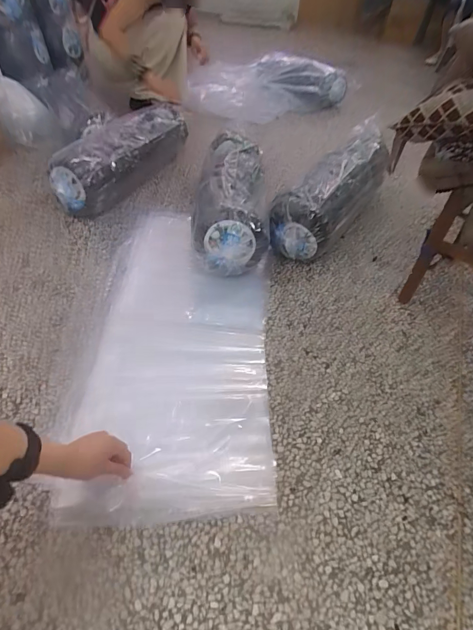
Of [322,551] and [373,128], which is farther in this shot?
[373,128]

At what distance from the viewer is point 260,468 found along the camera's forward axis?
61.0 cm

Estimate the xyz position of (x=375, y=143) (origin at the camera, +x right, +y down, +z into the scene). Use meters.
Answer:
(0.439, -0.541, 1.173)

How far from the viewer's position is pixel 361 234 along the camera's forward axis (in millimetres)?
1150

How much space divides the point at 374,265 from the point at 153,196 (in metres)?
0.754

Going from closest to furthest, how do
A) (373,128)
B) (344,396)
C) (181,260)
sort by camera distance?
(344,396) < (181,260) < (373,128)

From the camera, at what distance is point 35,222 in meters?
1.093

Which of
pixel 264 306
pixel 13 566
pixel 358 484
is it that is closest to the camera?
pixel 13 566

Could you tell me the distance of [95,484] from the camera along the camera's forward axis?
0.592 meters

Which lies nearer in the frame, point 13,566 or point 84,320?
point 13,566

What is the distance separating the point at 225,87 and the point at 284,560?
2.002 meters

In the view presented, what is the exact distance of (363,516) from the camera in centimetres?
58.5

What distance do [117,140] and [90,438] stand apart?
0.912 metres

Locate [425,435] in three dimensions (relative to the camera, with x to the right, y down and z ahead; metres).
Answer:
(0.348, 0.222, 0.685)

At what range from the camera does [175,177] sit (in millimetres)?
1328

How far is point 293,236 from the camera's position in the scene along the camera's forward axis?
948mm

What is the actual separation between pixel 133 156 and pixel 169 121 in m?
0.219

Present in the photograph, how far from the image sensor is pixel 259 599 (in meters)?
0.507

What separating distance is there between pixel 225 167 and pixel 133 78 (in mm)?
893

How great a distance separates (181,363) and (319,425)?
0.294m

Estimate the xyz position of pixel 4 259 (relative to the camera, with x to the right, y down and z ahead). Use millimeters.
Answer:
(-601, -144, 966)

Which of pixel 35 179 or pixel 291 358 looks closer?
pixel 291 358

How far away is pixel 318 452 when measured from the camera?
0.654 m
